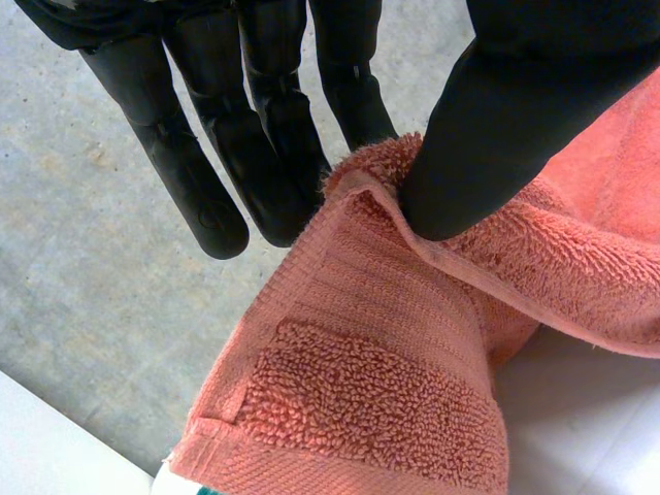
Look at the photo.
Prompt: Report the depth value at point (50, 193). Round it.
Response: 59 cm.

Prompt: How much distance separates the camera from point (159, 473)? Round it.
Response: 64 cm.

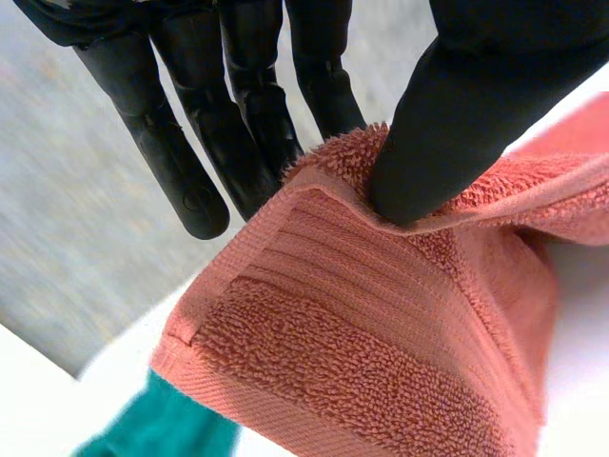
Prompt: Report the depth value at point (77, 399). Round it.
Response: 59 cm.

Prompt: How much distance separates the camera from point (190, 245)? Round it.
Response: 70 cm.

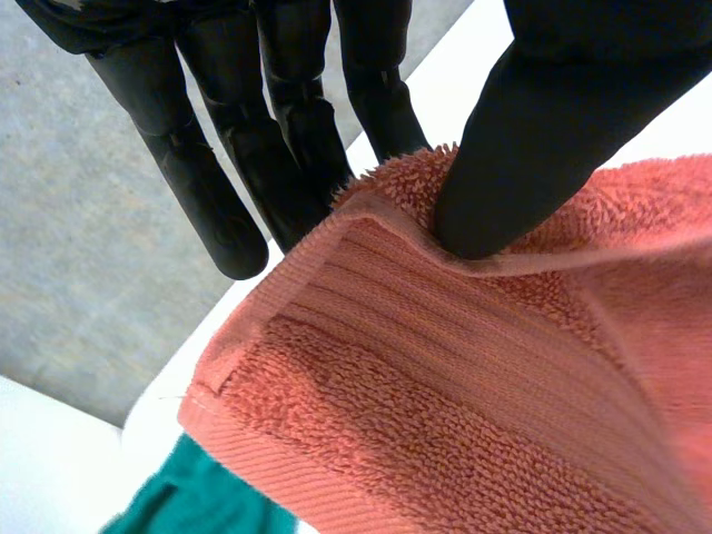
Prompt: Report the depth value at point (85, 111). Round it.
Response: 57 cm.

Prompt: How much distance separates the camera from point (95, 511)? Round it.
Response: 48 cm.

